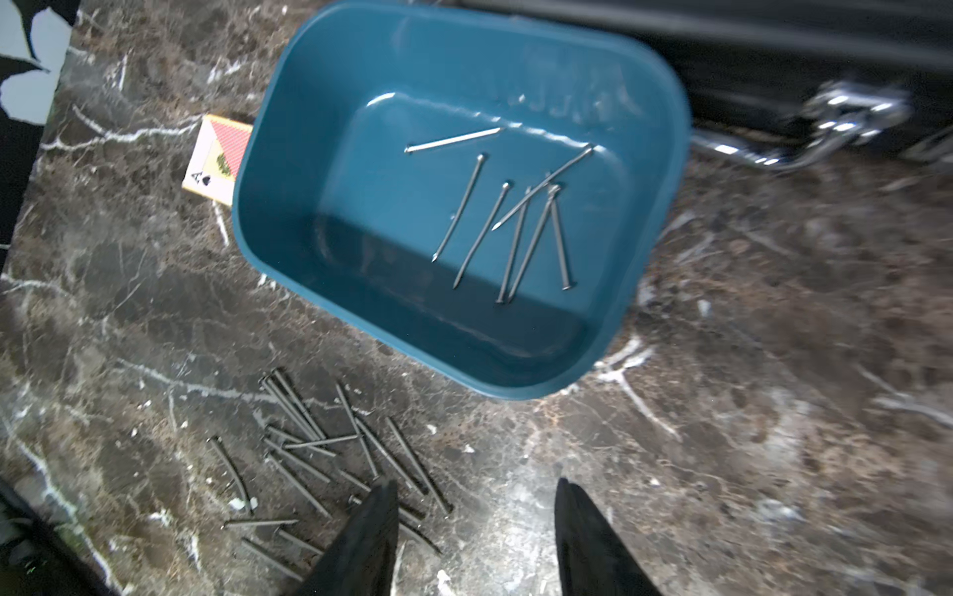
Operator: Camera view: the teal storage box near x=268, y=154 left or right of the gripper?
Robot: left
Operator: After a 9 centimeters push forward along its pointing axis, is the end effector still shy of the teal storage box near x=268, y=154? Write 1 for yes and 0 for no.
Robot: 1
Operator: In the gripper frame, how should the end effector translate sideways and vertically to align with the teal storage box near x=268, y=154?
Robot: left by 14.2 centimeters / up by 7.2 centimeters
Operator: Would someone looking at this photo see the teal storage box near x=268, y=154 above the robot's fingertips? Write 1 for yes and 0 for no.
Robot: 1
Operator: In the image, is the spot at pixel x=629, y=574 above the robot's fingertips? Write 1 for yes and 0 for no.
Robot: 0
